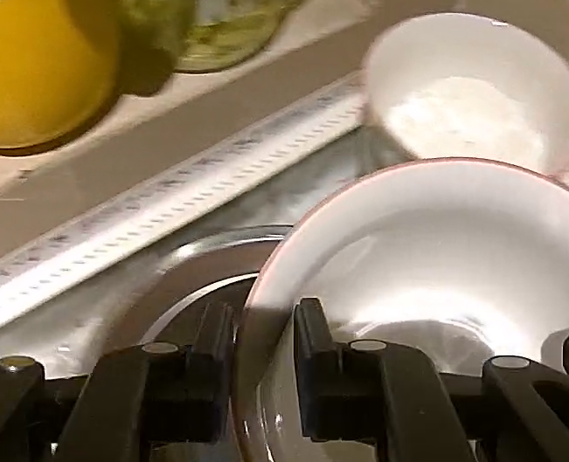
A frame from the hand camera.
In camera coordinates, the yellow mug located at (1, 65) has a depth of 21.9 centimeters.
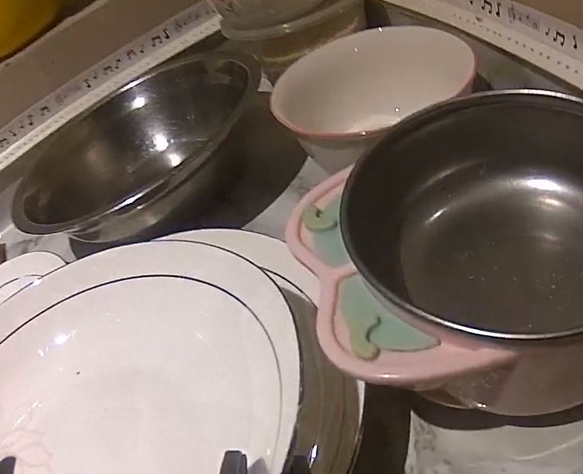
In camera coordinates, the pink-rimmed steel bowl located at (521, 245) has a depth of 21.2 centimeters.
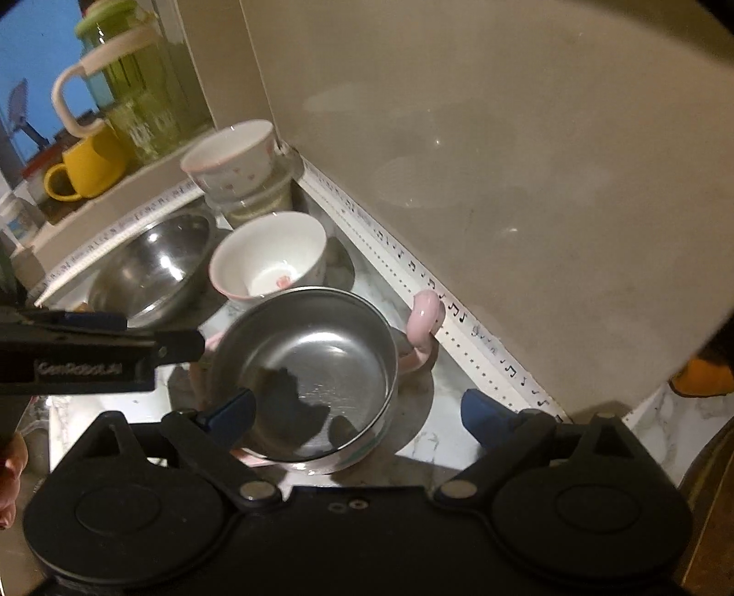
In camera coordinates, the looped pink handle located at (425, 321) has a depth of 21.2 centimeters.
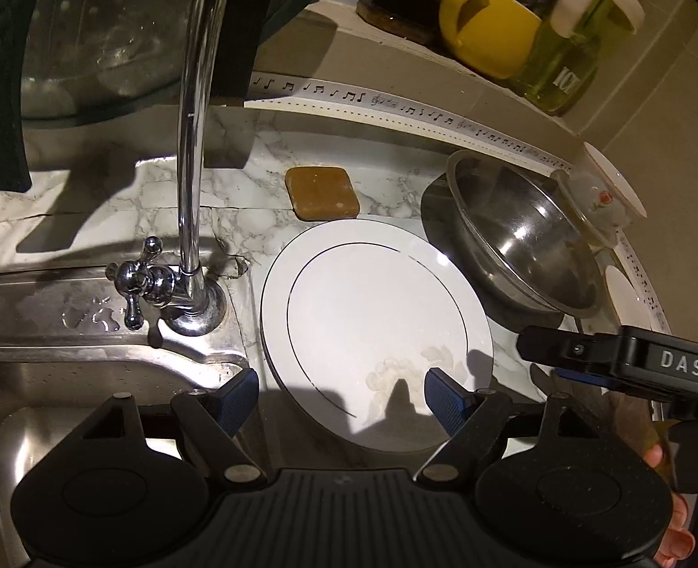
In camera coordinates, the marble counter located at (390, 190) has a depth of 29.2 centimeters.
